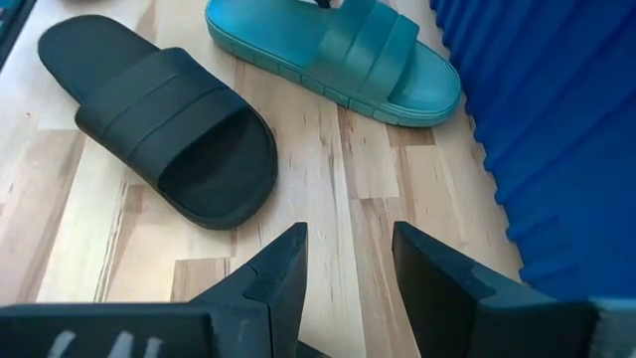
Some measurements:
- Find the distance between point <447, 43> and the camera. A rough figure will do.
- about 14 in
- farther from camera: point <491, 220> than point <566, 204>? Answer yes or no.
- yes
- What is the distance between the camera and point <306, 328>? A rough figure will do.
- about 9 in
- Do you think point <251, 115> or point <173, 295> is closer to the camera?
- point <173, 295>
